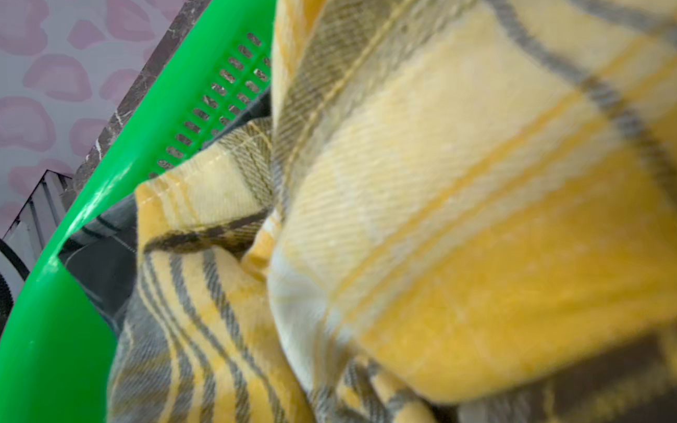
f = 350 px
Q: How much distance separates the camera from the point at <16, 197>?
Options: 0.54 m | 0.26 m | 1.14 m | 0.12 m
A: 0.54 m
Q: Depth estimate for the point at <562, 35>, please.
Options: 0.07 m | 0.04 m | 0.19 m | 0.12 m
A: 0.04 m
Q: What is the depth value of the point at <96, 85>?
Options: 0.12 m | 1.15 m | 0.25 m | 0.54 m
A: 0.54 m
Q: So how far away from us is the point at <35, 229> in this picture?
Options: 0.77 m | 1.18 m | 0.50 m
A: 0.50 m
